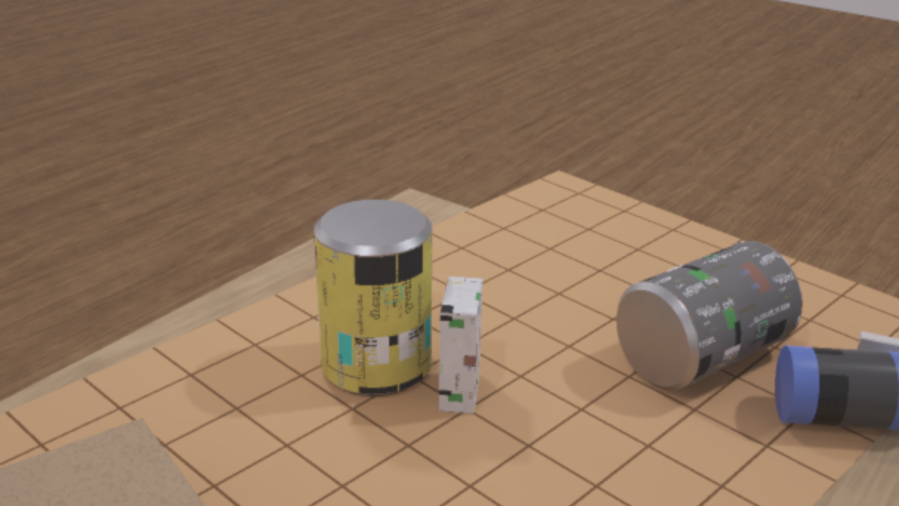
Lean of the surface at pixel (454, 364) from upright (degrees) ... 0
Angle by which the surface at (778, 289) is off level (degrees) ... 52
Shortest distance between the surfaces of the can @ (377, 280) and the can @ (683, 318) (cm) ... 12.4
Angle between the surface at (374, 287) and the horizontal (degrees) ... 90
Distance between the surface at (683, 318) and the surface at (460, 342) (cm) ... 14.0
